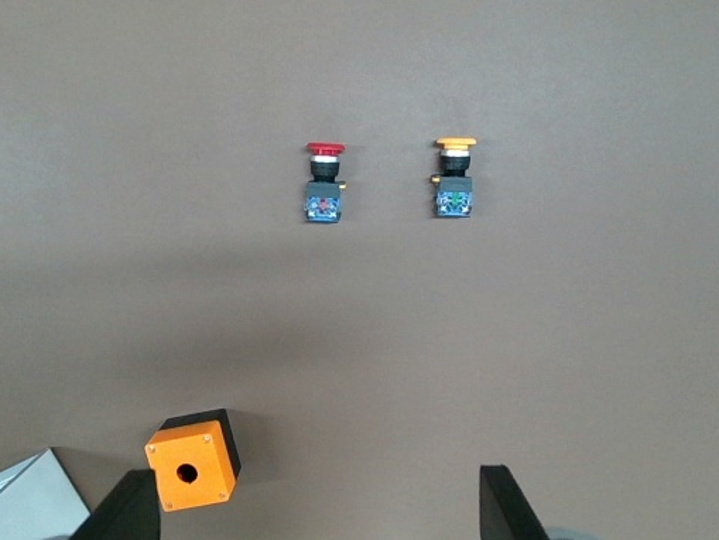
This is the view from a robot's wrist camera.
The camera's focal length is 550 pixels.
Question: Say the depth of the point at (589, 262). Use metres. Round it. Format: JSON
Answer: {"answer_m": 0.58}

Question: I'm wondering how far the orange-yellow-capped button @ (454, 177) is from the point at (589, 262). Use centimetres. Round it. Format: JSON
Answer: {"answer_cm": 18}

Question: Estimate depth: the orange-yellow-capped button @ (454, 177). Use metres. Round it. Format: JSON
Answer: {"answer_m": 0.54}

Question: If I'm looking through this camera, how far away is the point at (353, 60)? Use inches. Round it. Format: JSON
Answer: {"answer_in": 21}

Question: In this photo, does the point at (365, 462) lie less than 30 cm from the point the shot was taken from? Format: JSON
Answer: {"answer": false}

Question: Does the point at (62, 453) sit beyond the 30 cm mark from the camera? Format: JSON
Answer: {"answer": true}

